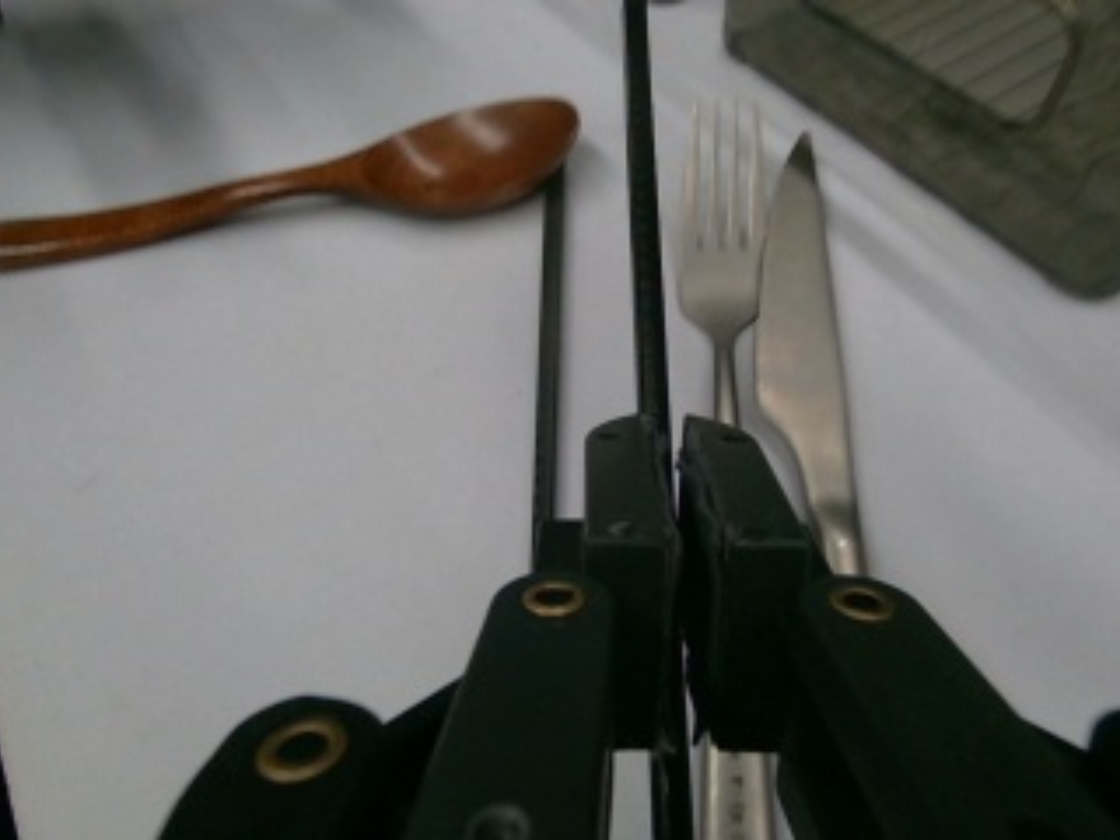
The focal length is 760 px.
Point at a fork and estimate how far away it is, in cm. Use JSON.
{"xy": [719, 190], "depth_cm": 22.1}
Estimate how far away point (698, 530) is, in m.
0.083
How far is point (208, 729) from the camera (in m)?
0.154
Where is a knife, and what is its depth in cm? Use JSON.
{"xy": [796, 341], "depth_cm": 18.8}
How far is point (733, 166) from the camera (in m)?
0.227
